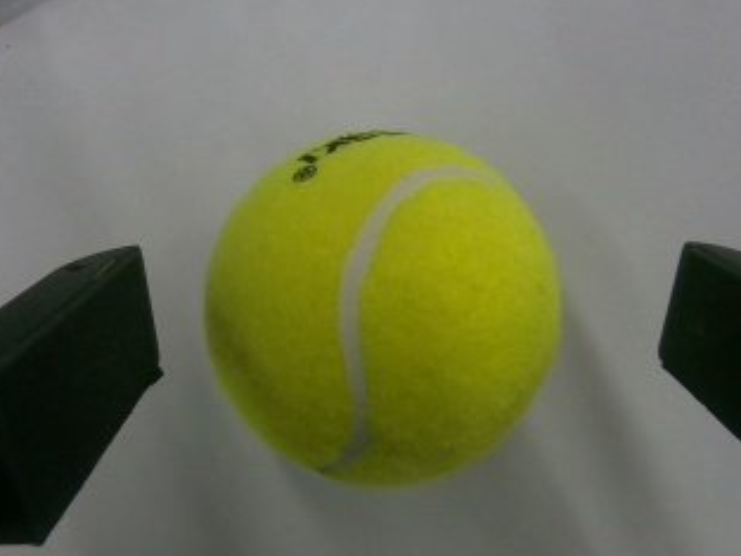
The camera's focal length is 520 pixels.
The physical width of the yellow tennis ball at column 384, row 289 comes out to 0.06 m.
